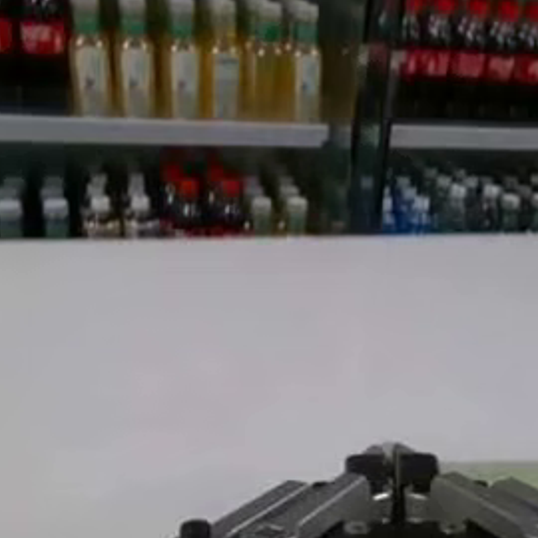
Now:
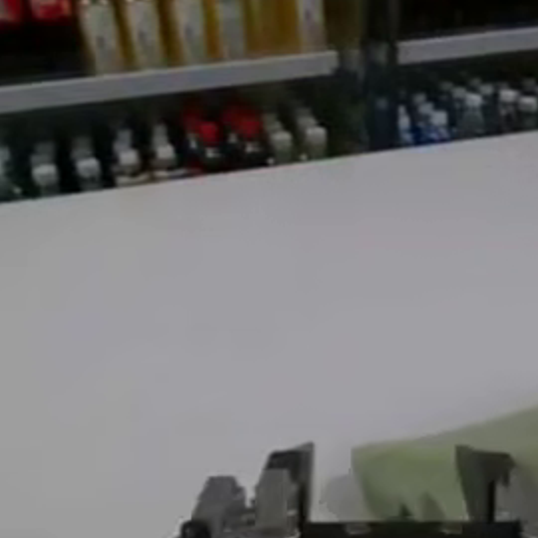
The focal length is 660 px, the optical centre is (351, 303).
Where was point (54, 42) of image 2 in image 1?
[40, 77]
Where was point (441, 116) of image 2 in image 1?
[424, 202]
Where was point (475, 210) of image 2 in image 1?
[475, 309]
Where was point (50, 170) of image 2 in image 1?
[15, 206]
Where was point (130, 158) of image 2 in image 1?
[102, 204]
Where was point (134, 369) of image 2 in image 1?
[73, 460]
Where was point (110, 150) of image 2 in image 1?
[82, 193]
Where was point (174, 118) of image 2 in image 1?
[153, 169]
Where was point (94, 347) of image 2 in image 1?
[28, 426]
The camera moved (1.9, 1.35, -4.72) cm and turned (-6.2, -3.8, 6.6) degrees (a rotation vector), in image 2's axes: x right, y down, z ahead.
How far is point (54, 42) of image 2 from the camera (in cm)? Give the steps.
Match in image 1: (40, 77)
Lens distortion: small
Corrected for the turn = (40, 77) rotated by (6.2, 3.8, -6.6) degrees = (53, 38)
Shift in y = 38 - 42 = -4 px, too small to triangulate
Depth by eye ~ 109.4 cm
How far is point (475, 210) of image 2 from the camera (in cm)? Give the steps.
Match in image 1: (475, 309)
Lens distortion: small
Corrected for the turn = (475, 309) rotated by (6.2, 3.8, -6.6) degrees = (518, 220)
Shift in x = 518 - 475 = 43 px
Pixels from centre = 518 - 351 = 167 px
Depth = (focal length * move right - pixels from centre * move ahead) / shift = (660 * 1.9 - 167 * (-4.72)) / 43 = (1254 - (-788.24)) / 43 = 2042.24 / 43 = 47.5 cm
